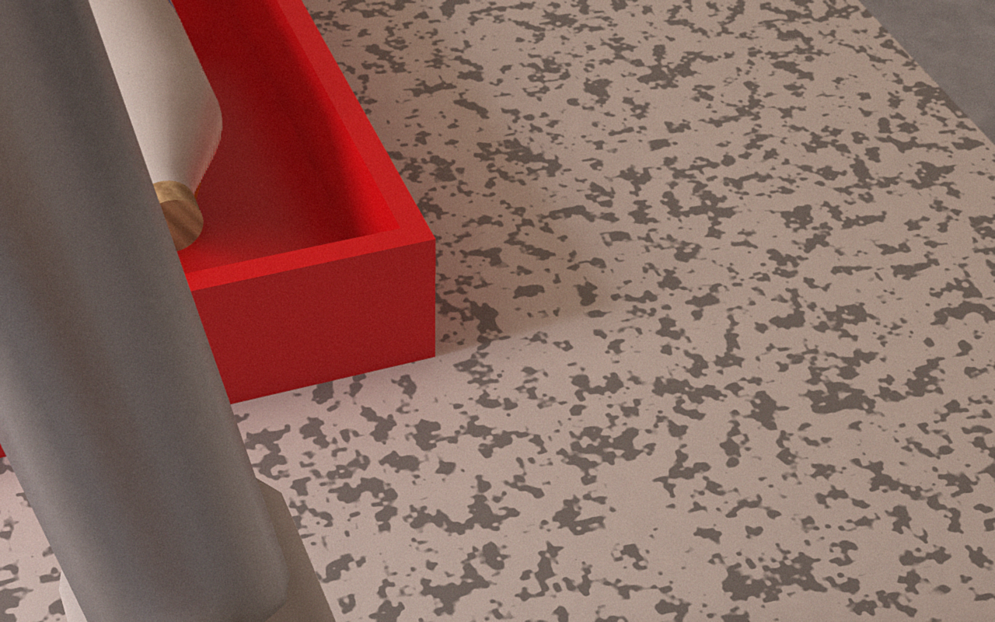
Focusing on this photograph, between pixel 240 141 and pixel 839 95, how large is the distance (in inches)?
14.08

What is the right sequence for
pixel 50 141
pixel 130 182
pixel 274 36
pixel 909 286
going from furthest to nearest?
pixel 274 36, pixel 909 286, pixel 130 182, pixel 50 141

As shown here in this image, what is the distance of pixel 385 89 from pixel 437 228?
0.449ft

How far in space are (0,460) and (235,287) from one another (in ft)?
0.451

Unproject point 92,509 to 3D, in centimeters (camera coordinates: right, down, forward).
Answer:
(-11.8, 5.8, 53.7)

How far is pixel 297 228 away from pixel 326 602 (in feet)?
1.283

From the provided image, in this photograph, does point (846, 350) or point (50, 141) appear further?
point (846, 350)

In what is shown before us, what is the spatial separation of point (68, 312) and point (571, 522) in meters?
0.397

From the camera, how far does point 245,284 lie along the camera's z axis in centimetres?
85.1

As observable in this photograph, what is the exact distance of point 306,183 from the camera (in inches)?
40.40

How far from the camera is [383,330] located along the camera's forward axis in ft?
2.954

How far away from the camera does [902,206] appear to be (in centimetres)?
102.9

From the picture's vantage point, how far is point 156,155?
0.872 metres

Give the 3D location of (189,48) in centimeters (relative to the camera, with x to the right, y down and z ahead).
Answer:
(-15.5, -13.2, 93.3)

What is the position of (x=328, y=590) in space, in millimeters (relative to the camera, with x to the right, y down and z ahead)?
(-74, 122, 807)

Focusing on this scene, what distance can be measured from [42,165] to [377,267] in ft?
1.383

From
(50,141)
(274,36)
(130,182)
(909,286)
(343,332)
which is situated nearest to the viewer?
(50,141)

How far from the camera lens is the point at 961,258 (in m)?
0.995

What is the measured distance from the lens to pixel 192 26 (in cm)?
114.6

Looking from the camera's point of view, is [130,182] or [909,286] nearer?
[130,182]

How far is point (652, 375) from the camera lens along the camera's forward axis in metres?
0.918

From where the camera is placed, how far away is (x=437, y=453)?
2.863ft

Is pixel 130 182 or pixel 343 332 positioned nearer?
pixel 130 182
